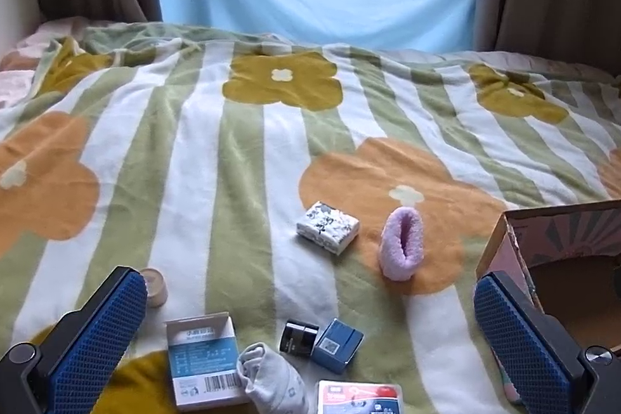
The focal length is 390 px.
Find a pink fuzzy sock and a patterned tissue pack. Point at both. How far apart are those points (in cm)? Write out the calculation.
Pink fuzzy sock: at (402, 243), depth ≈ 41.5 cm
Patterned tissue pack: at (328, 225), depth ≈ 45.0 cm
Offset across the image ≈ 8.2 cm
Depth offset = 45.0 - 41.5 = 3.5 cm
Straight-line distance = √(offset across the image² + depth offset²) = √(8.2² + 3.5²) = 8.9 cm
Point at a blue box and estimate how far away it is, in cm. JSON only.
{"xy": [339, 344], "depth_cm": 33.3}
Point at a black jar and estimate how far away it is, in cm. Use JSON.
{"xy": [299, 338], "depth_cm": 33.9}
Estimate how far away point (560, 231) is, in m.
0.368
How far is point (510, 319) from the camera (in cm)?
8.8
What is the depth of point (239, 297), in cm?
37.8
